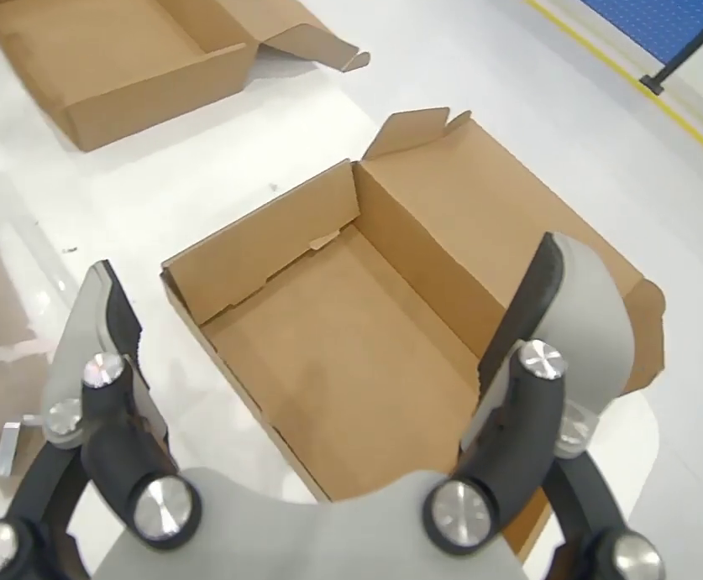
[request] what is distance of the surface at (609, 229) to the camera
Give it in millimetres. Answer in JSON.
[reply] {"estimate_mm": 1694}
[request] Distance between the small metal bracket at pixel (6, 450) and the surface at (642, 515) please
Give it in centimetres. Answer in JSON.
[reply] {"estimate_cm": 147.3}
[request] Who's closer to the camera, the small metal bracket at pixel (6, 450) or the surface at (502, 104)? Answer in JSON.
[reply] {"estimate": "small metal bracket at pixel (6, 450)"}
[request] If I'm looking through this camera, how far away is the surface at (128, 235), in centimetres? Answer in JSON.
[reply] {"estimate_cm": 36.1}
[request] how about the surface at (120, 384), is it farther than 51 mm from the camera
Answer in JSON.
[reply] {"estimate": true}
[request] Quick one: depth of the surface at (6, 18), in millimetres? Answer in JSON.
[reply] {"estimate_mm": 393}
